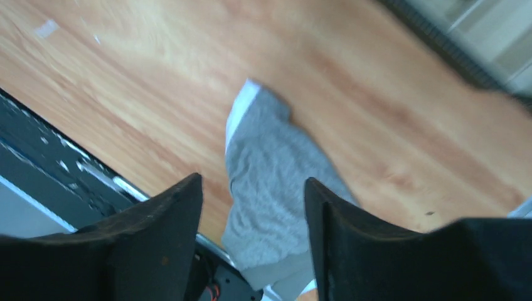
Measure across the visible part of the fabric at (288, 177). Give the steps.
Actual size ≈ 13.5 cm
Endpoints: (227, 224), (321, 152)
Size in the image = √((321 − 227)² + (224 − 152)²) = 118 px
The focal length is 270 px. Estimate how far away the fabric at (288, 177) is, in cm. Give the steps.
Depth = focal length × actual size / size in the image = 270 × 13.5 / 118 = 30.9 cm
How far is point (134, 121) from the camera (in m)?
0.331
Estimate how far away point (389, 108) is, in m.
0.266
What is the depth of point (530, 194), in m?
0.258
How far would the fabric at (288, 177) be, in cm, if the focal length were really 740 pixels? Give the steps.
Depth = focal length × actual size / size in the image = 740 × 13.5 / 118 = 84.7 cm
